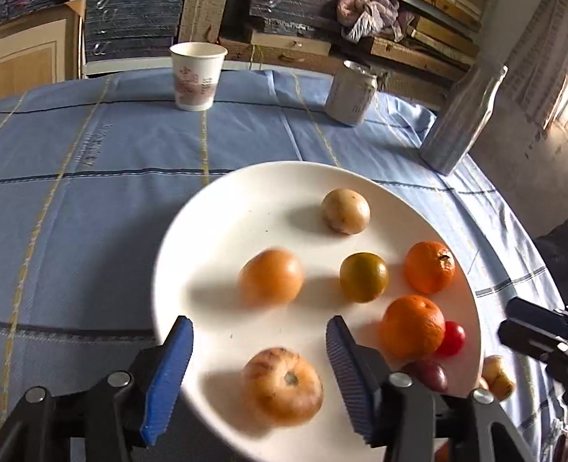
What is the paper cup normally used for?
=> Holding drinks
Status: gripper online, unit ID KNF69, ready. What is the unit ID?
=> The unit ID is KNF69.
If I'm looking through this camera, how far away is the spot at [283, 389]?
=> 13.1 cm
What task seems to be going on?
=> A robot gripper seems to be picking up or placing fruits and vegetables on a white plate.
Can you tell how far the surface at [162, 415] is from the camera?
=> 6.7 cm
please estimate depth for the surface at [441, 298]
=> 23.3 cm
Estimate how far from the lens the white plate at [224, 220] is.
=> 22.3 cm
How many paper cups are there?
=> There is one paper cup.
